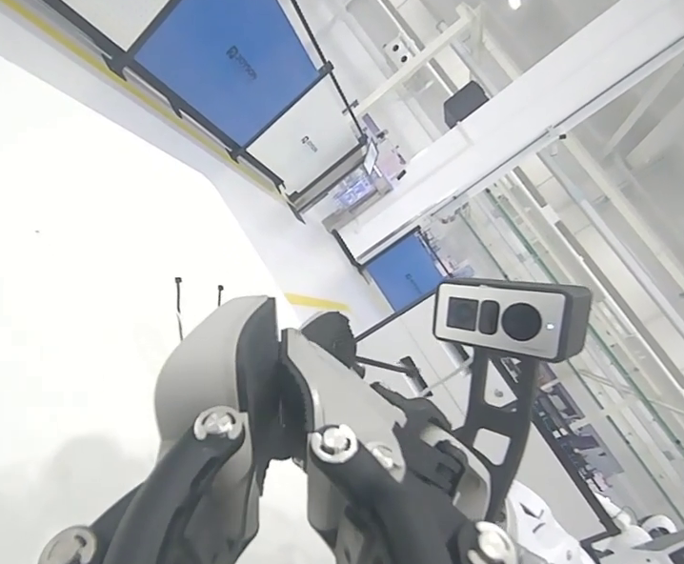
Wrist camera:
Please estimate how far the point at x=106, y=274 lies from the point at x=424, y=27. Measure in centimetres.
Approximately 789.7 centimetres.
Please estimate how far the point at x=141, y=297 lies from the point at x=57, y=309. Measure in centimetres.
Approximately 10.2 centimetres.
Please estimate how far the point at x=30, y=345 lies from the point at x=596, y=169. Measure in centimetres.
Approximately 790.8 centimetres.
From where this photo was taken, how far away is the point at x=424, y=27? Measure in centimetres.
Around 709.8 centimetres.
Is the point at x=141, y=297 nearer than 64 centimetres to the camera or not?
Yep.
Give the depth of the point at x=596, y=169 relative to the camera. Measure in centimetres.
700.2 centimetres from the camera.
